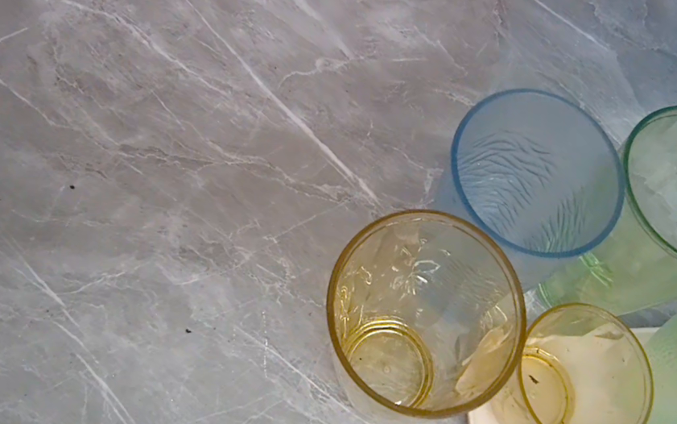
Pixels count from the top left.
How far apart, point to point, are pixel (282, 148) and pixel (406, 230) in cm? Number only. 19.1
If you measured straight from pixel (51, 302) to pixel (357, 195) with a ruler, what would you get in cm? Number only. 21.0
Say the depth of pixel (478, 2). I need it in cm. Number only. 47.7
How far into the scene is pixel (406, 230), counting from the camera in cm? Number only. 23.8
How much is the distance from pixel (348, 118) to pixel (478, 2) in cm? Number only. 16.2
What's the range from the camera to pixel (348, 118) in cm? Number only. 42.2
Can you tell how far pixel (213, 107) is from the camera in cm? Number only. 42.0
depth of pixel (282, 148)
I need it in cm. Number only. 40.9
